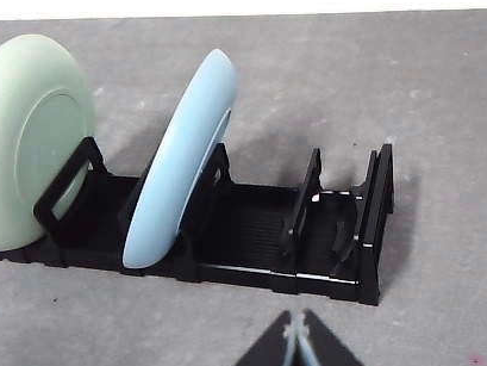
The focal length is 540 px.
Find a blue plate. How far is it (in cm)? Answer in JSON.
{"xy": [201, 115], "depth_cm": 38.0}
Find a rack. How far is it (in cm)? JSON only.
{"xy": [307, 239], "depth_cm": 50.5}
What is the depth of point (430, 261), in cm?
47.9
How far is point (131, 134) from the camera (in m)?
0.672
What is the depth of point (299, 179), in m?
0.576
